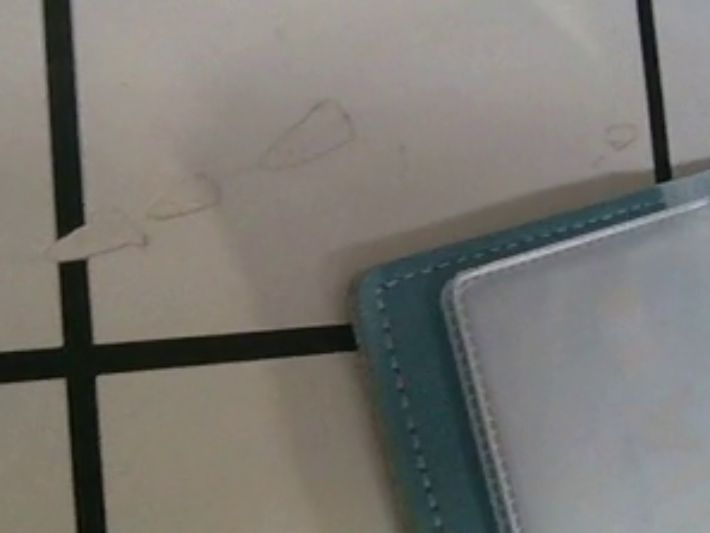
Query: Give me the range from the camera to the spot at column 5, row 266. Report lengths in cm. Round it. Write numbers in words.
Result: Twelve centimetres
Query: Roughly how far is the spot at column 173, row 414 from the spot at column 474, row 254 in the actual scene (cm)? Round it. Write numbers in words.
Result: Five centimetres
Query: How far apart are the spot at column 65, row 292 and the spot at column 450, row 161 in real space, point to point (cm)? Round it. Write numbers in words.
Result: Six centimetres
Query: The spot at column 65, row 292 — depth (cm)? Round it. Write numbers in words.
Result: Twelve centimetres
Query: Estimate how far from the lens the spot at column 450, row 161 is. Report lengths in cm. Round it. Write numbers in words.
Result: Fifteen centimetres
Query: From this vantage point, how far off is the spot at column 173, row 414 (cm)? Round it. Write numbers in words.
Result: Thirteen centimetres
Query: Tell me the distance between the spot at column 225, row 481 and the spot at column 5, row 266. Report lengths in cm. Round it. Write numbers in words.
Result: Four centimetres
